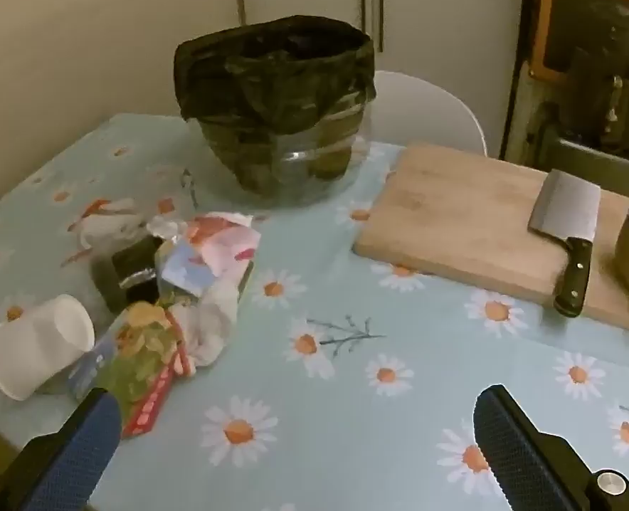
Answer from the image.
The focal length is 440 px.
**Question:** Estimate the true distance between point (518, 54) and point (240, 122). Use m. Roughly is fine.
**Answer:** Approximately 1.22 m

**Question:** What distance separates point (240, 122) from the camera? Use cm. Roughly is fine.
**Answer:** Approximately 43 cm

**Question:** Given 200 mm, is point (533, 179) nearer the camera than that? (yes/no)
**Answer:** No

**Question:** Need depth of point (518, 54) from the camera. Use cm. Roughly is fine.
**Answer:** Approximately 123 cm

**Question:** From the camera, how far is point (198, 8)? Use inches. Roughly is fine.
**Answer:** Approximately 42 in

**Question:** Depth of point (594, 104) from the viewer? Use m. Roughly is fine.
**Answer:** Approximately 0.83 m

